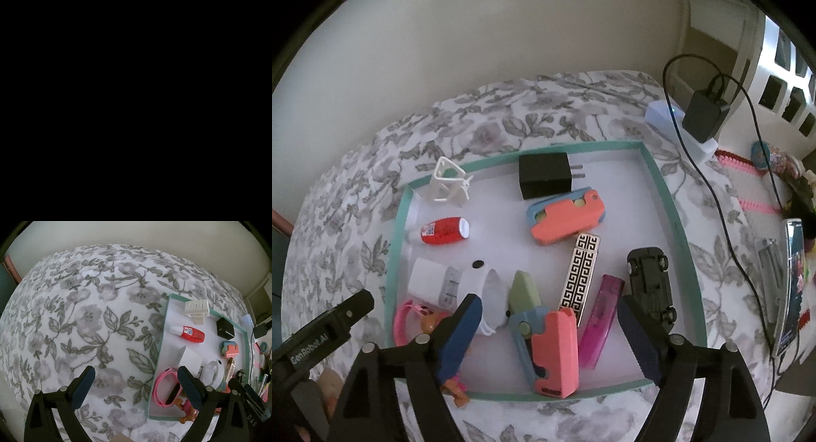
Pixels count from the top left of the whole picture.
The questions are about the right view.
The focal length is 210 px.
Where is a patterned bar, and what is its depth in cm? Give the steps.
Pixel: (580, 275)
Edge pixels: (566, 275), (591, 282)
Apparent size = sqrt((591 - 566)**2 + (282 - 275)**2) = 26 px
True size ~ 2.0 cm
Depth = focal length * true size / apparent size = 210 * 2.0 / 26 = 16.2 cm
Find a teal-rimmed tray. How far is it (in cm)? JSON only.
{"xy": [398, 221], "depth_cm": 19.9}
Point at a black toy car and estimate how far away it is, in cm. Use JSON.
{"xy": [651, 282], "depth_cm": 14.7}
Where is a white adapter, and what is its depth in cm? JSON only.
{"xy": [432, 280], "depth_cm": 16.5}
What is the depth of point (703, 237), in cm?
18.1
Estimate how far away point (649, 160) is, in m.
0.195
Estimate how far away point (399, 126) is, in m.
0.346
